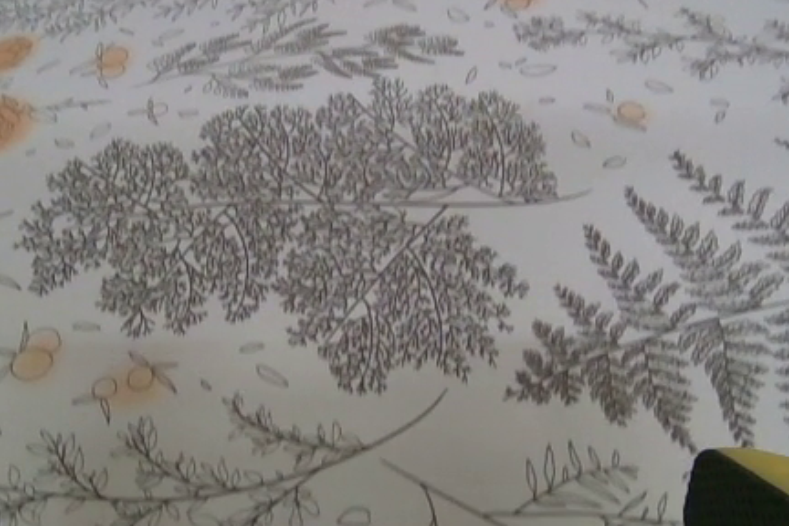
Distance between end-effector fingertips and the sheet at pixel 364,176?
Options: 1.2 inches | 5.0 inches | 2.5 inches
5.0 inches
